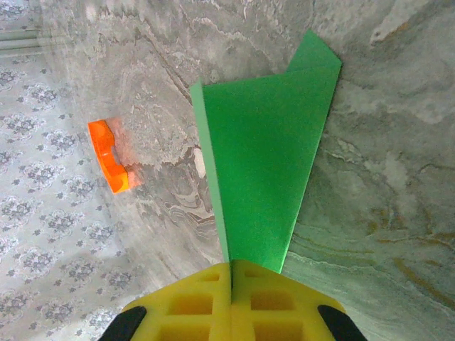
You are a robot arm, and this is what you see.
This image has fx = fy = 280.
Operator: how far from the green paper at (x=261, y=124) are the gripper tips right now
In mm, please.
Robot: About 51 mm from the green paper at (x=261, y=124).
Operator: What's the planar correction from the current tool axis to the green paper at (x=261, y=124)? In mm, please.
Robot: You'd move 8 mm right and 50 mm up.
